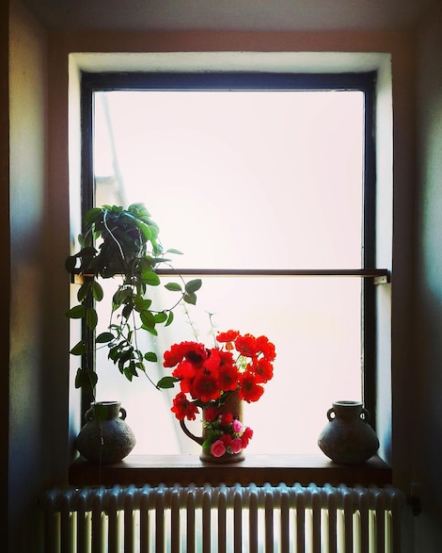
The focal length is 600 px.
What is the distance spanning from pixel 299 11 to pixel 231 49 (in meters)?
0.26

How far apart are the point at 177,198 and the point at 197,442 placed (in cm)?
84

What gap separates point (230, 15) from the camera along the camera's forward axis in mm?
1820

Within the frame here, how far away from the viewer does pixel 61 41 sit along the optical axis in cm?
195

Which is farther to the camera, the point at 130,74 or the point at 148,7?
the point at 130,74

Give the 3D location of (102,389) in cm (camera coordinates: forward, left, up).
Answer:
(212, 42, -40)

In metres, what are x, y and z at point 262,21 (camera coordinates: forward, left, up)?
(1.86, -0.13, 0.80)

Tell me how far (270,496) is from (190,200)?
102cm

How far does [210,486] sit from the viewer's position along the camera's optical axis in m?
1.83

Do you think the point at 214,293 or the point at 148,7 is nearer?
the point at 148,7

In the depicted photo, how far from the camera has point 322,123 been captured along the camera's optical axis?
2123 millimetres

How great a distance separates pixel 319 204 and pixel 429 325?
60 cm

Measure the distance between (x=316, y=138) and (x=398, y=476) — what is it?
117 centimetres

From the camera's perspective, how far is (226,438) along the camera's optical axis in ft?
6.18

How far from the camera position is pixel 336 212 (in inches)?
83.7

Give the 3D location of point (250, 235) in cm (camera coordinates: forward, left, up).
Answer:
(212, -11, 15)

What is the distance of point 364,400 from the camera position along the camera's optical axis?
2.09 metres

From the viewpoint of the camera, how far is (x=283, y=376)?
213 centimetres

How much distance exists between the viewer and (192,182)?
6.98 ft

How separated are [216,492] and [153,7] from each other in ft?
4.77

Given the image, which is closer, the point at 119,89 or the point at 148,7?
the point at 148,7
